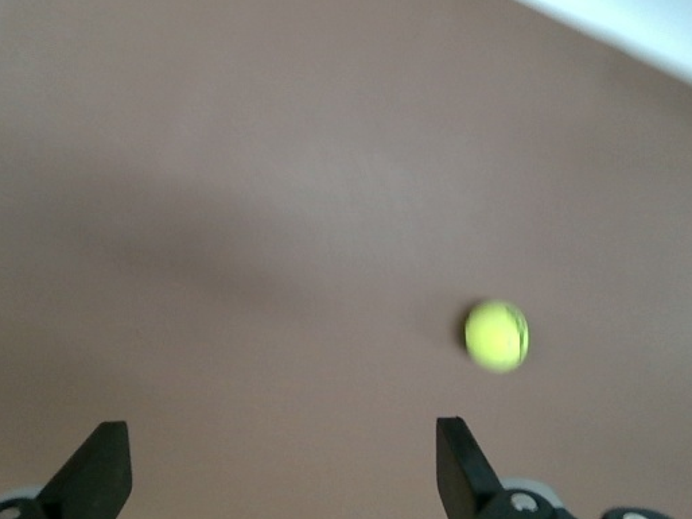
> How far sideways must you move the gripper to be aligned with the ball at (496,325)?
Right: 20.2 centimeters
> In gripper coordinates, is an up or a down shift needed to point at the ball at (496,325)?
Down
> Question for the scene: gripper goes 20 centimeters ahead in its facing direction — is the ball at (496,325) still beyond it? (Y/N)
Y
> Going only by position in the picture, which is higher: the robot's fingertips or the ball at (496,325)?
The ball at (496,325)
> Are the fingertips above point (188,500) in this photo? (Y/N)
Y
